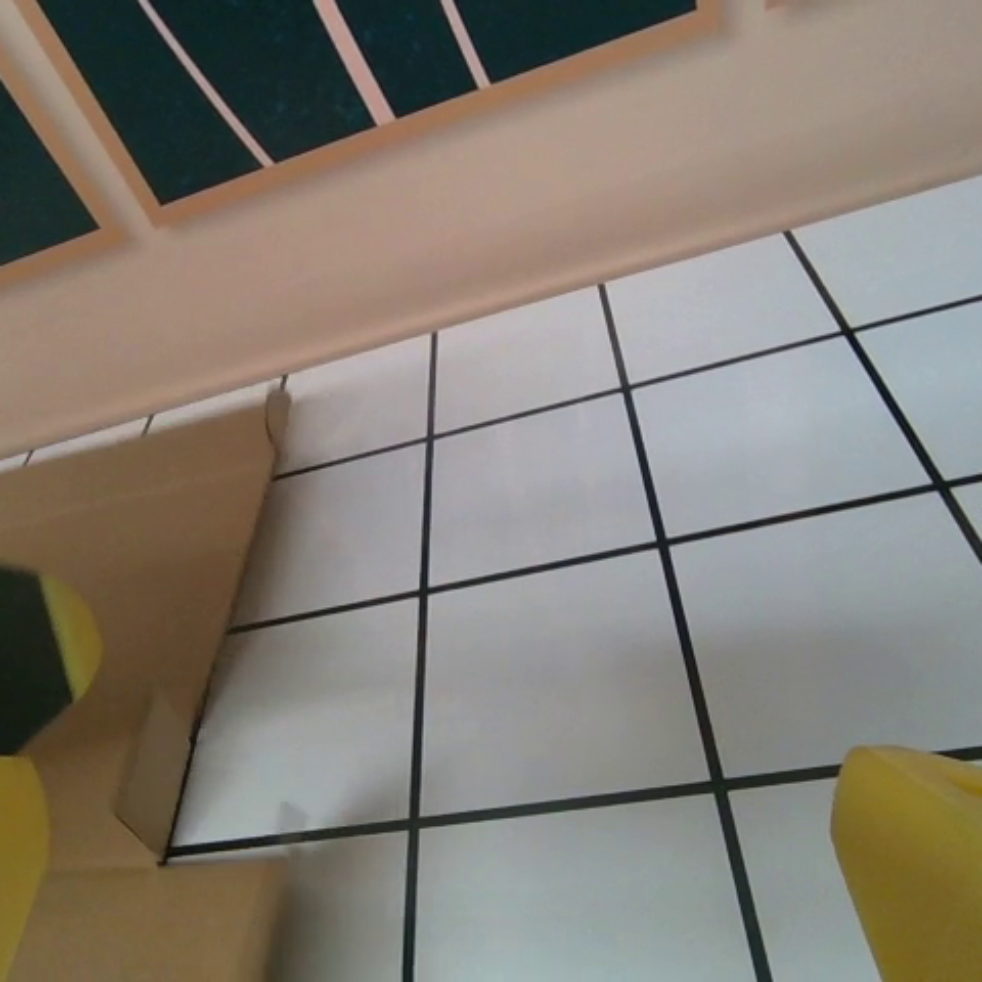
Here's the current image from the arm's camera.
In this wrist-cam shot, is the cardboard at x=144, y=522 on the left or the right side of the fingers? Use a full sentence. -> To center on the cardboard at x=144, y=522, the arm must translate left.
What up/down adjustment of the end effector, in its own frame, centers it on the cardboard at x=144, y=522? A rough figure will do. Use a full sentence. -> The up/down move of the end effector in its own frame that lines it up with the cardboard at x=144, y=522 is 0.14 m down.
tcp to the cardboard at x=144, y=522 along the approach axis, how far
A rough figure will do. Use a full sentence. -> Depth-wise, along the approach, the cardboard at x=144, y=522 lies in front of the fingers by 0.33 m.
